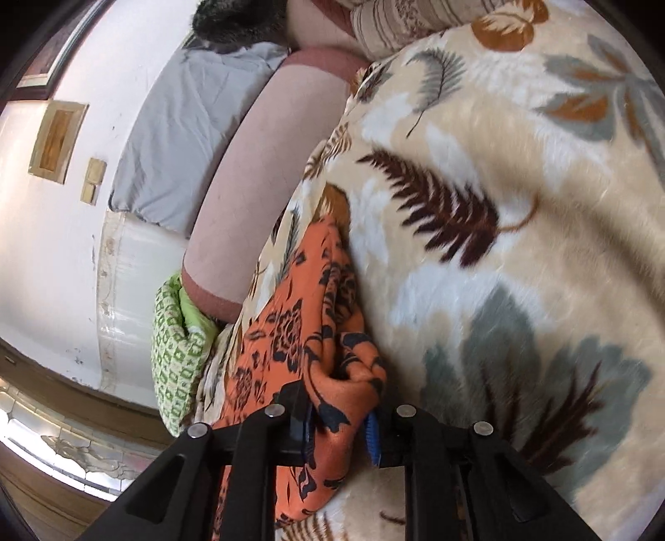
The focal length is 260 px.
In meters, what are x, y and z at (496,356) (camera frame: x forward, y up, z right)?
(0.098, -0.029, 0.073)

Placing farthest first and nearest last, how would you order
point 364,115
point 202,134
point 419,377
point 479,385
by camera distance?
point 202,134 > point 364,115 > point 419,377 > point 479,385

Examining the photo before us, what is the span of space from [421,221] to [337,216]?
0.494 feet

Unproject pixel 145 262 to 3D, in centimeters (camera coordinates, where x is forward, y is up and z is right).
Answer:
(77.1, 11.7, -73.4)

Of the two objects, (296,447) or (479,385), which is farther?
(479,385)

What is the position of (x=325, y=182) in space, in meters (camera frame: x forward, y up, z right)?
(0.368, 0.170, -0.018)

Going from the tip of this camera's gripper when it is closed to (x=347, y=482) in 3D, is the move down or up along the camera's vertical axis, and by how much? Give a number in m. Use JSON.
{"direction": "down", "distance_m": 0.099}

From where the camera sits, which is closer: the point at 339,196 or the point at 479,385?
the point at 479,385

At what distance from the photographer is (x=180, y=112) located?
483 mm

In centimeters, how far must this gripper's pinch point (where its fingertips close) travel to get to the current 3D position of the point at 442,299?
6.7

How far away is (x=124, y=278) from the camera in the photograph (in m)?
0.761

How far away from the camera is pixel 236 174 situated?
53.0cm

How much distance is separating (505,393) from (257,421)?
4.03 inches

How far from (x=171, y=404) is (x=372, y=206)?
82.4 cm

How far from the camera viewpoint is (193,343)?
589 mm

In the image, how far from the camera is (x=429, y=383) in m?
0.127

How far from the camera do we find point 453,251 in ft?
0.453

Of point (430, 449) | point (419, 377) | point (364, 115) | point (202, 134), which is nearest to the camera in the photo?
point (430, 449)

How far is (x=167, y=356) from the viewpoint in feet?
1.972

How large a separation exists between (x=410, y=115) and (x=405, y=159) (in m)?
0.063

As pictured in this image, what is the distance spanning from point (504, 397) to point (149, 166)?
88.3cm

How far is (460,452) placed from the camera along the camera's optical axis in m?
0.065

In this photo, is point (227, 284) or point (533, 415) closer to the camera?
point (533, 415)

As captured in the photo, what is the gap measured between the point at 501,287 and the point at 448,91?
0.216m

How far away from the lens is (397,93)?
10.20 inches

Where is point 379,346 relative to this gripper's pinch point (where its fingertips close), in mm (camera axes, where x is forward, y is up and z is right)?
(47, -1, 29)

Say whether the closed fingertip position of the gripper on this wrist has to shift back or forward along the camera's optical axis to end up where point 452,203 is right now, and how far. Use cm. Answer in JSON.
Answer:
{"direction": "forward", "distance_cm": 2.3}
